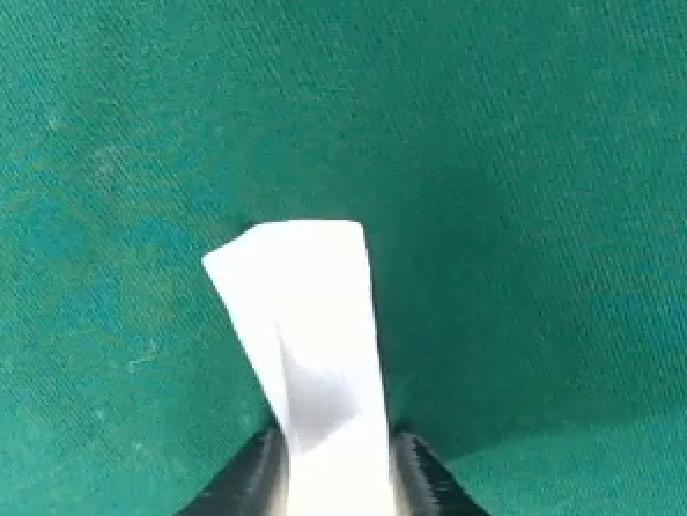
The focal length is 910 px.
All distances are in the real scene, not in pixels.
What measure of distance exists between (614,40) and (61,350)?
91 mm

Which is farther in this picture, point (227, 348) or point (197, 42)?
point (227, 348)

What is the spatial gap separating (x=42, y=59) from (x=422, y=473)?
0.07 metres

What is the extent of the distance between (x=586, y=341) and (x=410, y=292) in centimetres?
2.8

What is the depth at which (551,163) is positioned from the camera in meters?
0.12

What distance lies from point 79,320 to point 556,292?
71mm

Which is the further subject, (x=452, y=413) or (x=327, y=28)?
(x=452, y=413)

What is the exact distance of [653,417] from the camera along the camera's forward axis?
0.14 m

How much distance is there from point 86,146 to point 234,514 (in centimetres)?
5.3

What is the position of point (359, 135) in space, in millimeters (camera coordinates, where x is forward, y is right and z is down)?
(120, 2, -16)

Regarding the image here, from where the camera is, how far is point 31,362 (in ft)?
0.46

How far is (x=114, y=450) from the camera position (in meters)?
0.15

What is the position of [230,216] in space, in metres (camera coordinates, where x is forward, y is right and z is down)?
(0.127, -0.016, -0.006)

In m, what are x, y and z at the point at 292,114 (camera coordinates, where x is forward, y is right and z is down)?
(0.119, -0.007, -0.018)

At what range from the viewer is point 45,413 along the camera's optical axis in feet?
0.48

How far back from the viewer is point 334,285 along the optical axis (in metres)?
0.13

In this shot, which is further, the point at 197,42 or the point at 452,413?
the point at 452,413

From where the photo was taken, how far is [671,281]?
5.09 inches

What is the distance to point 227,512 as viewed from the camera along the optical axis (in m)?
0.10

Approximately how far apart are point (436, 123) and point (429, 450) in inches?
1.90

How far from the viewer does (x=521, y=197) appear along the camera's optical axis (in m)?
0.12
